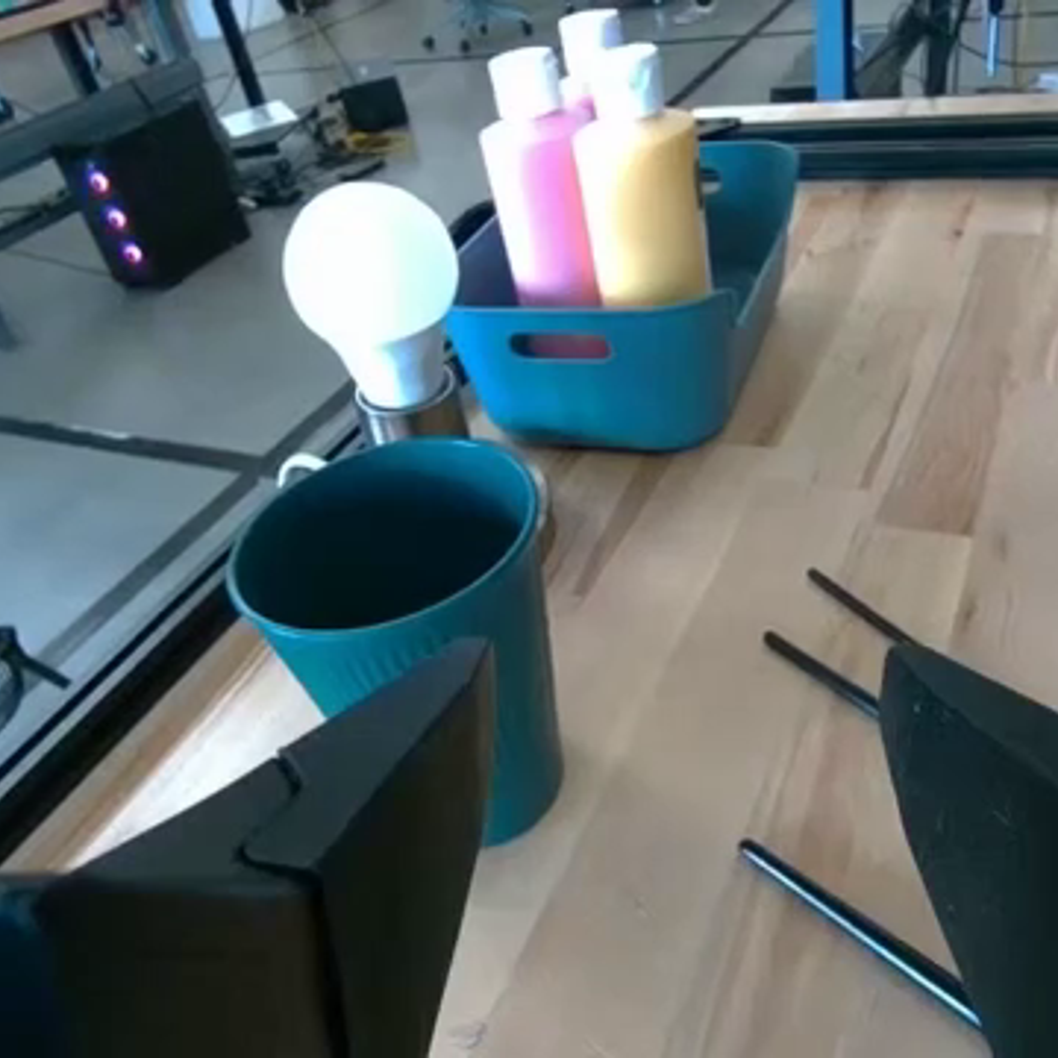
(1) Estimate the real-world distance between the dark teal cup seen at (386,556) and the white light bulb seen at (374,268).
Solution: It comes to 9.7 cm.
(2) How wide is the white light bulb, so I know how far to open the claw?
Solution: 5.4 cm wide.
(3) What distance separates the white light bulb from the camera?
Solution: Somewhere near 31.1 cm.
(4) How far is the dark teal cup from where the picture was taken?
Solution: Somewhere near 28.8 cm.
